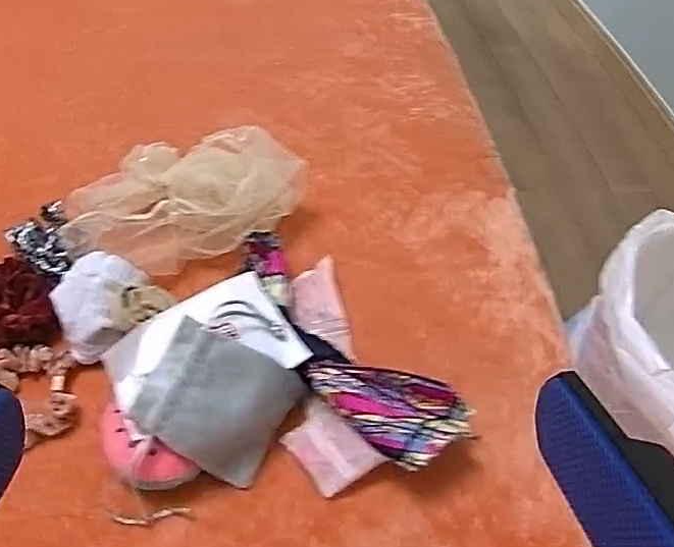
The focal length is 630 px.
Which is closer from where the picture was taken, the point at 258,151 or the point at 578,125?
the point at 258,151

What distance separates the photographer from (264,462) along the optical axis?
14.31 inches

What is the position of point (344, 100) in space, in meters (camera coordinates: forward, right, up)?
(0.603, 0.008, 0.170)

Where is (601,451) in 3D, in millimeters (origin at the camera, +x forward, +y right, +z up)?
(93, 43, -30)

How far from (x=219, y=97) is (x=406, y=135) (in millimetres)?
189

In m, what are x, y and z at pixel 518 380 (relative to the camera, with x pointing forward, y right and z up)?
(0.413, 0.124, -0.074)

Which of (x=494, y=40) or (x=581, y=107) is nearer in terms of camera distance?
(x=581, y=107)

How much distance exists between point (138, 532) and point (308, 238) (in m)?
0.252

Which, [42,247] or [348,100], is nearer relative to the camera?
[42,247]

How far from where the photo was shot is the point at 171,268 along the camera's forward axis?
451 millimetres

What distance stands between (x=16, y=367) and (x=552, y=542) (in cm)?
35.7

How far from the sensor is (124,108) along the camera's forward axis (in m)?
0.580

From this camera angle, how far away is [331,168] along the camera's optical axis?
53.5 centimetres

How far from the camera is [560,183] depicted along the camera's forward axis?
51.51 inches

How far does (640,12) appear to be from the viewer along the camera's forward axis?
1.460 m

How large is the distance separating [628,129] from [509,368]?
1.285m

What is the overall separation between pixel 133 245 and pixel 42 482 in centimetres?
18.3

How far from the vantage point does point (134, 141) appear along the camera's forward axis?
54.7 cm

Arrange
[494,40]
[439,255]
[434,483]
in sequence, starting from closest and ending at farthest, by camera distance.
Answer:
[434,483] < [439,255] < [494,40]

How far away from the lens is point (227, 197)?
1.428ft

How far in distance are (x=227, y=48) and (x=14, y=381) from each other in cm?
44.4

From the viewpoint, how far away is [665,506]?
78mm

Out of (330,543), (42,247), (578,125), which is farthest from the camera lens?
(578,125)
